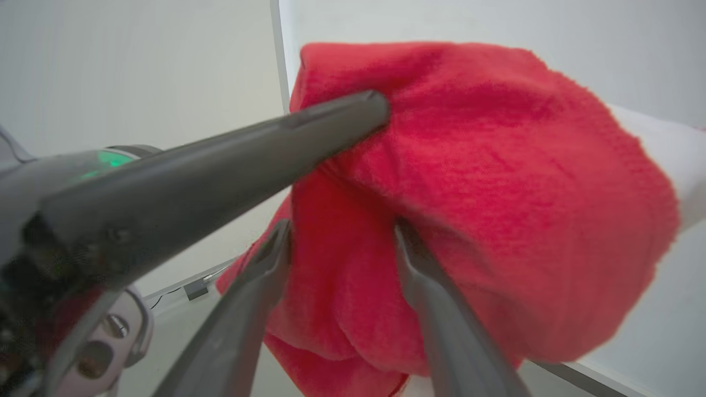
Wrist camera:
Query: Can you tell me which is farther away, pixel (275, 32) or pixel (591, 26)?
Result: Pixel (275, 32).
Query: Can you tell me which is farther away, pixel (641, 96) or pixel (101, 93)?
Result: Pixel (101, 93).
Query: Can you tell me which is farther away, pixel (640, 105) or pixel (538, 32)?
Result: Pixel (538, 32).
Query: depth from camera for pixel (269, 26)
A rough figure will do.
Result: 28 inches.
Query: Kindly provide the distance between pixel (269, 26) and pixel (641, 96). A rough figure will do.
Result: 32 inches.
